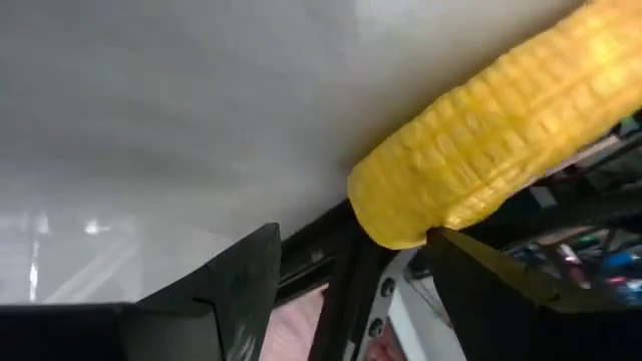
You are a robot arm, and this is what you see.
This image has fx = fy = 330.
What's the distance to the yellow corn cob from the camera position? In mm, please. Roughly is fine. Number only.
102
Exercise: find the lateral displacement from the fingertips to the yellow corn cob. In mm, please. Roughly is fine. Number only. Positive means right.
49
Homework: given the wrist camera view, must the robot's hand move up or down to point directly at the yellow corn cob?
up
